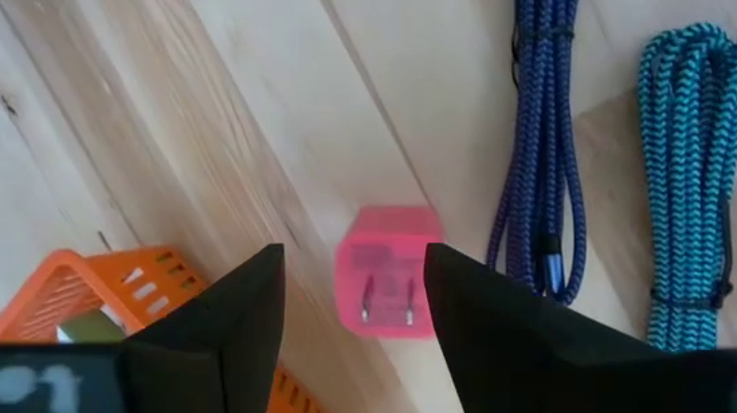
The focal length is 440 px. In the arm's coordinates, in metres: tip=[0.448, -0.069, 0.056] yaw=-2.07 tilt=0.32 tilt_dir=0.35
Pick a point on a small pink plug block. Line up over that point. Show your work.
Small pink plug block: at (387, 276)
Spot straight below the gripper: (374, 238)
Error right in the image ≈ 0.004 m
Error up in the image ≈ -0.013 m
Image right, in the arm's axes = (cos(yaw), sin(yaw)) = (cos(-2.07), sin(-2.07)) = (-0.479, -0.878)
Image up, in the arm's axes = (-sin(yaw), cos(yaw)) = (0.878, -0.479)
Move = error right × image right + error up × image up = 0.004 × (-0.479, -0.878) + (-0.013) × (0.878, -0.479) = (-0.013, 0.003) m
Target = tip + move = (0.448, -0.069) + (-0.013, 0.003) = (0.435, -0.066) m
Length of the move = √((-0.013)² + 0.003²) = 0.013 m
Lined up already (within 0.02 m)? 0.013 < 0.02, so yes
